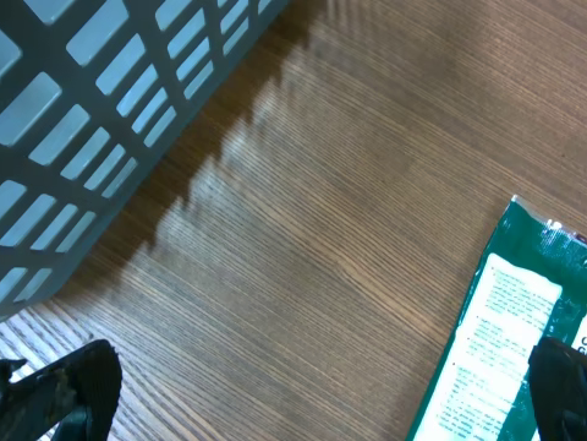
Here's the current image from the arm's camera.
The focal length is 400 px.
[request] Side of the dark green package with respect to the end effector: left or right?
[reply] right
[request] What's the approach distance from the fingertips to the dark green package?
[reply] about 149 millimetres
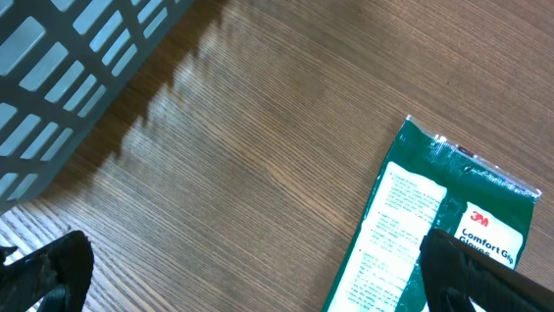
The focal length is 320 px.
[request] Side of the dark green package with respect to the end effector: left or right?
[reply] right
[request] What's the approach distance from the fingertips to the dark green package?
[reply] about 149 millimetres
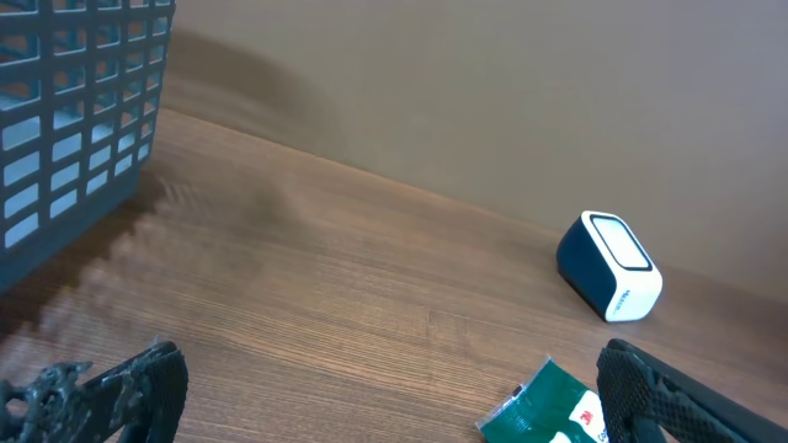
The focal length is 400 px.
[request] Side of the green packet with respect to the end effector: left or right?
[reply] right
[request] What's the approach distance from the fingertips to the green packet?
[reply] about 149 millimetres
